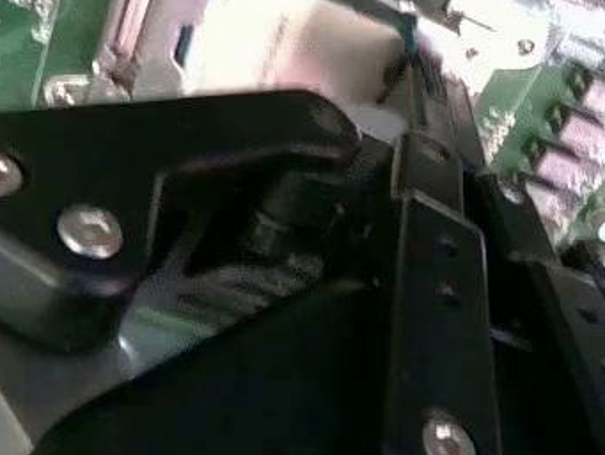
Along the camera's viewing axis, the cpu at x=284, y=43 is 15 centimeters out.
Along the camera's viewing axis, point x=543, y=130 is 17 centimeters out.
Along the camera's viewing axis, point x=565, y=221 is 18 centimeters out.
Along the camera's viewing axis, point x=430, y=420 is 7 centimeters out.
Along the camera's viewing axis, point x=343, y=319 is 9 centimeters out.
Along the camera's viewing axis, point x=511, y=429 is 8 centimeters out.
